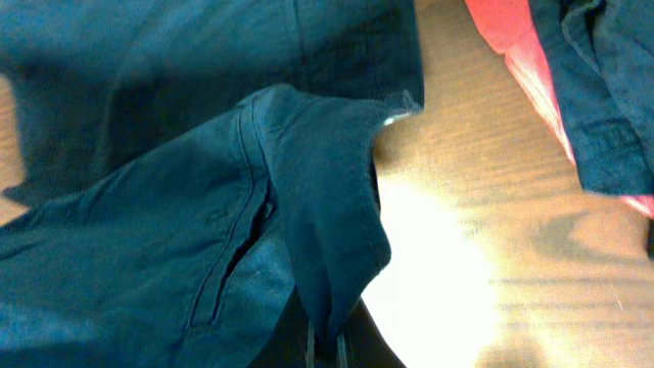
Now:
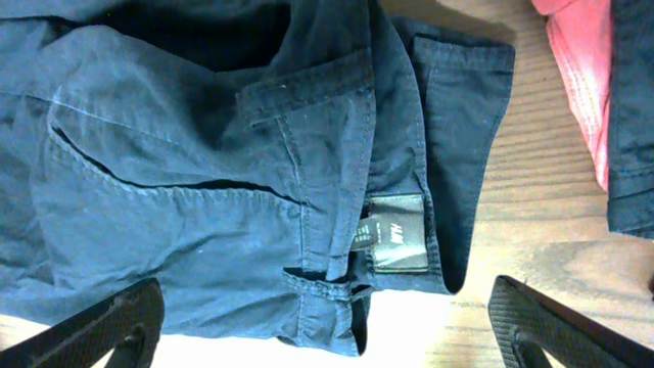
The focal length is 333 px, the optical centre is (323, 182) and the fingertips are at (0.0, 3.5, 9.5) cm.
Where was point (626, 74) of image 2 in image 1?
[558, 79]
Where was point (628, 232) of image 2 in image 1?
[599, 190]
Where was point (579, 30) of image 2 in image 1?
[524, 59]
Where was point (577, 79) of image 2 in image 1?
[533, 89]
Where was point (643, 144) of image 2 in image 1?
[586, 123]
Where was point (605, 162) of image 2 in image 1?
[567, 141]
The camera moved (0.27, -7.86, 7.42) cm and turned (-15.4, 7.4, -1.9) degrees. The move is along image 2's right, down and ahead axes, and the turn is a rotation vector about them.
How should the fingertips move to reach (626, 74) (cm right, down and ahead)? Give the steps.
Match in image 1: (558, 79)
Lens distortion: small
With the camera's turn undone = (558, 79) rotated by (15.4, -7.4, 1.9) degrees = (527, -9)
Disparity in x = 527 - 626 = -99 px
Pixels from centre = 527 - 323 = 204 px
Depth = (focal length * move right - pixels from centre * move ahead) / disparity = (333 * 0.27 - 204 * 7.42) / (-99) = (89.91 - 1513.68) / (-99) = -1423.77 / (-99) = 14.4 cm
Right of the camera ~ 13.3 cm
Down from the camera ~ -4.7 cm
From the fingertips = (right, down, depth) - fingertips = (13.3, -4.7, 14.4) - (0.0, 3.5, 9.5) = (13.3, -8.2, 4.9) cm
If I closed now, would that point be between the fingertips? no
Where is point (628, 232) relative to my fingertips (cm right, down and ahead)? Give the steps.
Match in image 1: (599, 190)
Lens distortion: small
With the camera's turn undone = (599, 190) rotated by (15.4, -7.4, 1.9) degrees = (540, 110)
Disparity in y = 110 - 232 = -122 px
Pixels from centre = 110 - 182 = -72 px
Depth = (focal length * move down - pixels from centre * move ahead) / disparity = (333 * (-7.86) - (-72) * 7.42) / (-122) = (-2617.38 - (-534.24)) / (-122) = -2083.14 / (-122) = 17.1 cm
Right of the camera ~ 15.9 cm
Down from the camera ~ 2.6 cm
From the fingertips = (right, down, depth) - fingertips = (15.9, 2.6, 17.1) - (0.0, 3.5, 9.5) = (15.9, -0.9, 7.6) cm
If I closed now, would that point be between the fingertips? no
